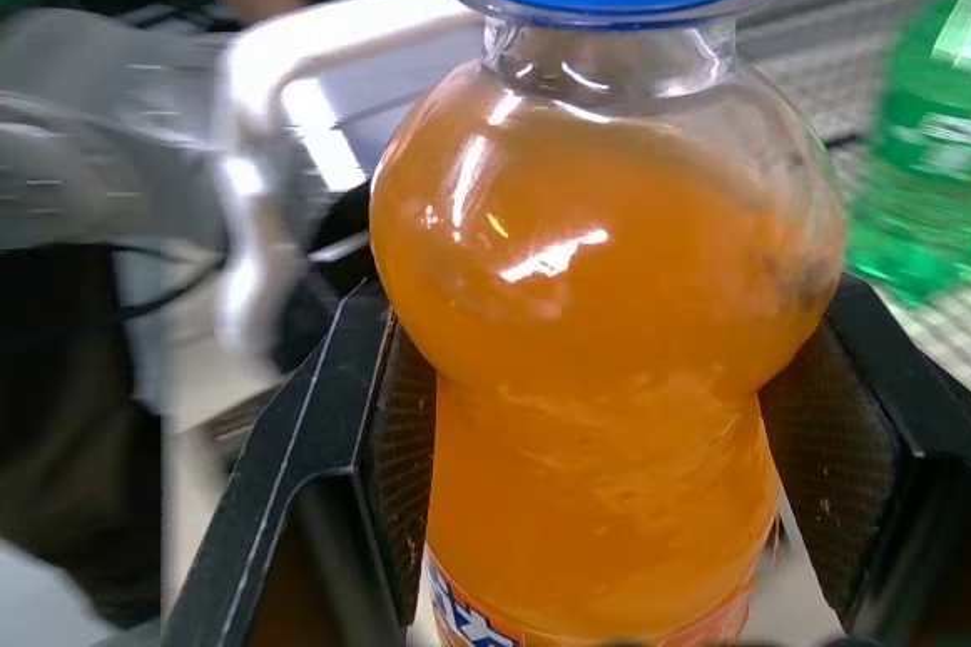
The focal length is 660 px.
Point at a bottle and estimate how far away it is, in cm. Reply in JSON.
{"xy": [610, 219], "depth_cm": 6.1}
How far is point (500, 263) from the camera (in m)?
0.063
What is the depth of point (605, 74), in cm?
6.2
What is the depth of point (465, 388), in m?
0.070
